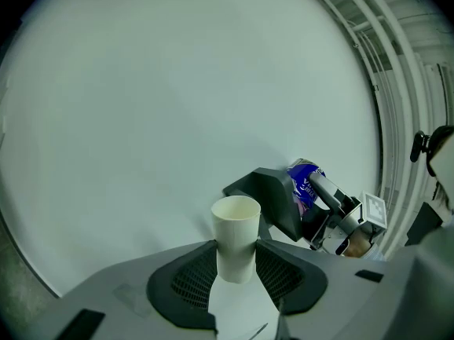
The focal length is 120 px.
Q1. Before the grasp: does the old cardboard tube fit within a 0.06 m grip aperture?
A1. Yes

Q2. How far away does the old cardboard tube sit from the point where this was shot (metres)?
A2. 0.085

